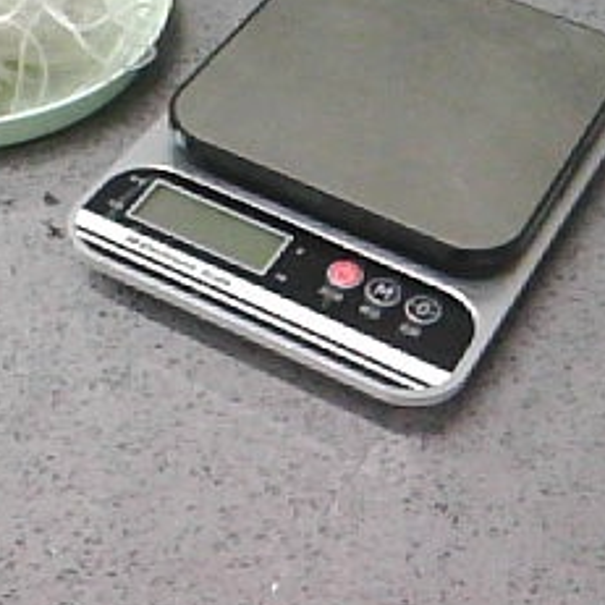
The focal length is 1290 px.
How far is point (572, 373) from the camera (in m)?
0.44
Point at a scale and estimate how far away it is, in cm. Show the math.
Pixel: (352, 192)
Edge pixels: (205, 63), (536, 264)
Apparent size = sqrt((536 - 205)**2 + (264 - 63)**2) = 387 px
Real size ~ 14.1 cm
Distance = focal length * real size / apparent size = 1290 * 14.1 / 387 = 47.0 cm
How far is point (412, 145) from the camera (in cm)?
45.3
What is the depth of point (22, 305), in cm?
44.4
